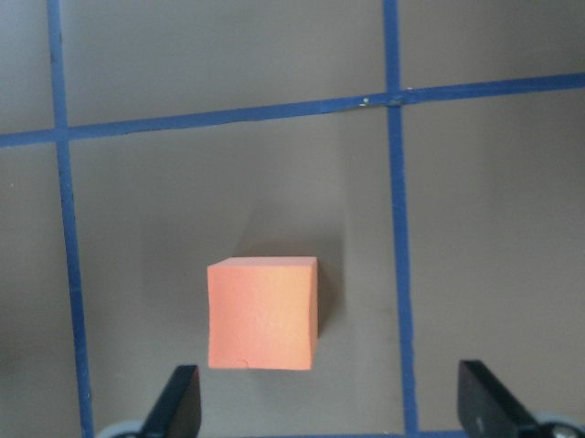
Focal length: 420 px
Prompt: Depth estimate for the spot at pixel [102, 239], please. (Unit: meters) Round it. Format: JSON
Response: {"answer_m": 0.31}

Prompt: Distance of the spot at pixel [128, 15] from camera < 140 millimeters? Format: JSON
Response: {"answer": false}

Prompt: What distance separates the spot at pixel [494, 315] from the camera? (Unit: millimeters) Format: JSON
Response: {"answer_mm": 288}

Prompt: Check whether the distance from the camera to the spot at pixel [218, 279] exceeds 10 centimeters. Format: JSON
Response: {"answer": true}

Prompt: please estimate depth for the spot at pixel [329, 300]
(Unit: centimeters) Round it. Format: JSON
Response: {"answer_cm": 30}

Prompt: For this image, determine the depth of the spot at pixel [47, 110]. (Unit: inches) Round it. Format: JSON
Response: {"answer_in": 12}

